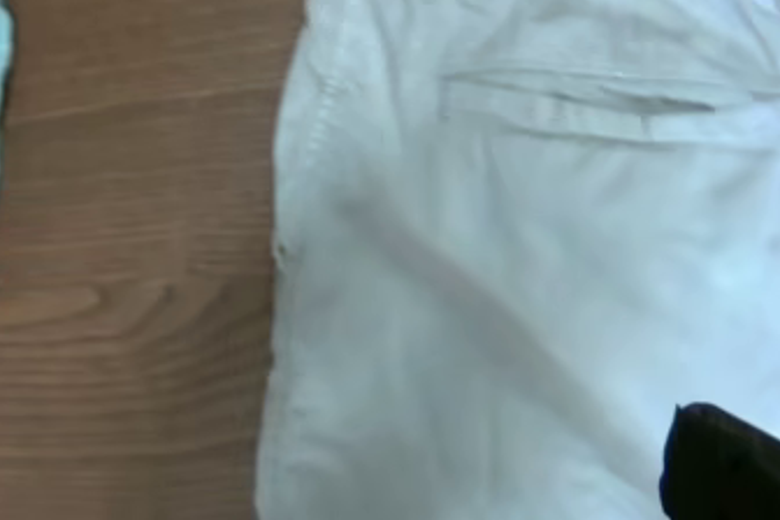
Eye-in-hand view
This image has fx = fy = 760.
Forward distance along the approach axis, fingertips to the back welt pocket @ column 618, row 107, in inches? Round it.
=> 9 inches
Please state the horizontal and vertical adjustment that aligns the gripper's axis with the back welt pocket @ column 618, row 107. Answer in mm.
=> right by 134 millimetres; down by 50 millimetres
